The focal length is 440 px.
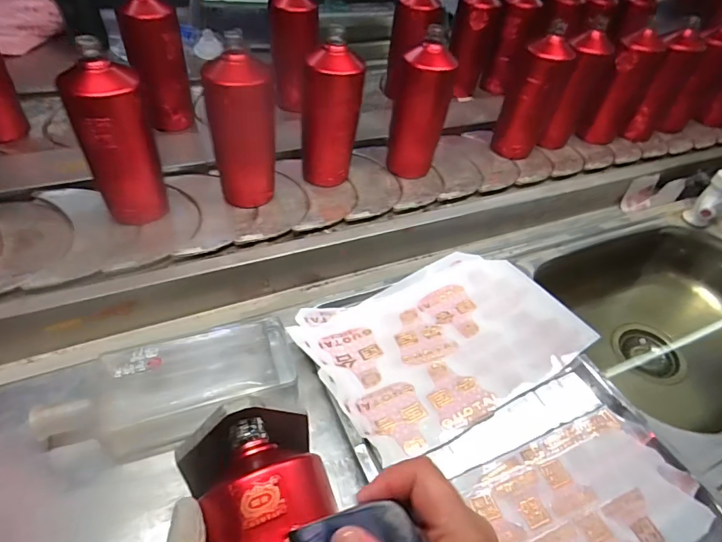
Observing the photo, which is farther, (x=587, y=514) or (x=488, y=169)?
(x=488, y=169)

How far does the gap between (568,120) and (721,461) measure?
1.937ft

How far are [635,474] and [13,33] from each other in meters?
1.307

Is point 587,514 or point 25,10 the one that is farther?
point 25,10

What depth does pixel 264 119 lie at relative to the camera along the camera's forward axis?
0.557 metres

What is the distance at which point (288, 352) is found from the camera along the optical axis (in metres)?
0.463

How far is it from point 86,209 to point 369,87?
609 mm

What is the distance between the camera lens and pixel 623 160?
2.661 ft

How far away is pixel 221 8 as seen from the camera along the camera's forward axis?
120.4 cm

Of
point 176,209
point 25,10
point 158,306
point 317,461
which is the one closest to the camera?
point 317,461

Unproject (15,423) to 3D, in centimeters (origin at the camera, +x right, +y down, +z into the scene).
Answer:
(-31.8, 14.0, 40.8)

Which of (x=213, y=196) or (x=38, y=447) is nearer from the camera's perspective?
(x=38, y=447)

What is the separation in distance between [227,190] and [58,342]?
0.894ft

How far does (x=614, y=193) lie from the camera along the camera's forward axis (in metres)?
0.785

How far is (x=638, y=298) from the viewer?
713 millimetres

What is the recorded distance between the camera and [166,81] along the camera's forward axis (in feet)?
2.268

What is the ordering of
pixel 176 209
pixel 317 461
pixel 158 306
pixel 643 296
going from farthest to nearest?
1. pixel 643 296
2. pixel 176 209
3. pixel 158 306
4. pixel 317 461

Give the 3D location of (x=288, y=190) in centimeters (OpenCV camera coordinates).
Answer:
(-10.9, -12.2, 66.4)

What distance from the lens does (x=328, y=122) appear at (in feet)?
1.981

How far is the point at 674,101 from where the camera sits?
852 millimetres

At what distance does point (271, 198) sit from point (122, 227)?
0.651ft

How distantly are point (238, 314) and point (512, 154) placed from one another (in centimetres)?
54.0

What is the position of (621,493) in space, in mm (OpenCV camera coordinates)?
(240, 205, 407)
